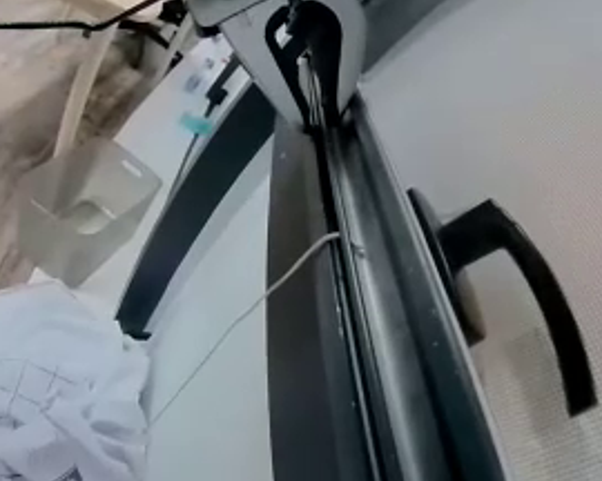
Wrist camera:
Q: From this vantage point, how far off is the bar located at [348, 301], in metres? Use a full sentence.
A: The camera is separated from the bar located at [348, 301] by 0.147 m.
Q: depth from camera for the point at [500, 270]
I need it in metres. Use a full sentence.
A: The camera sees the point at [500, 270] at a depth of 0.180 m.
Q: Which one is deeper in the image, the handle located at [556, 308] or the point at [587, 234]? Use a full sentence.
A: Comparing the handle located at [556, 308] and the point at [587, 234], the more distant object is the point at [587, 234].
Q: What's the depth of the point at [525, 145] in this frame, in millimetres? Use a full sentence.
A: Along the camera's viewing axis, the point at [525, 145] is 215 mm out.
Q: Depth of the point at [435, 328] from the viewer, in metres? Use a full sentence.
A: Seen from the camera, the point at [435, 328] lies at a depth of 0.120 m.
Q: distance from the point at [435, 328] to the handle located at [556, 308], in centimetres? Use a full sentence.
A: Between the point at [435, 328] and the handle located at [556, 308], the distance is 6.1 cm.
